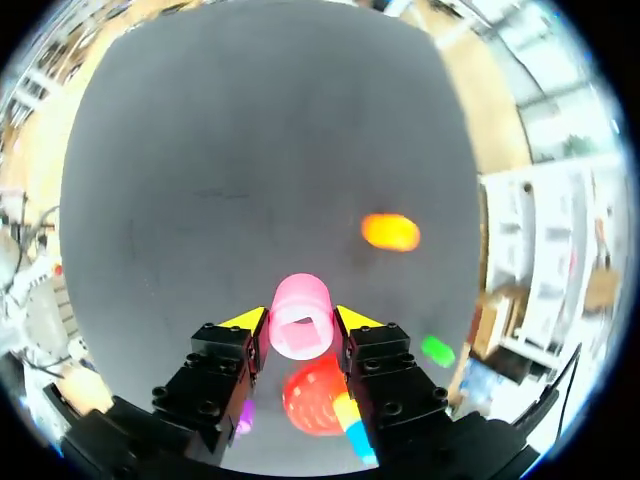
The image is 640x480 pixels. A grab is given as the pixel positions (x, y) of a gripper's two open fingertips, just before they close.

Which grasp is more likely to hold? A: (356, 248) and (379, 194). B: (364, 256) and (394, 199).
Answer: B

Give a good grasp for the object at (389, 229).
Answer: [[383, 257], [388, 205]]

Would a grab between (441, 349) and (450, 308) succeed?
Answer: No

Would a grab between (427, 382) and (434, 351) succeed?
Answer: No

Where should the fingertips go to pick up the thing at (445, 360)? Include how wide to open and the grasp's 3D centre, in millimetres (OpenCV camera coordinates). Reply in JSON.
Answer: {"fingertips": [[425, 362], [446, 336]], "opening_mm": 49, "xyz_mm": [188, 171, 234]}

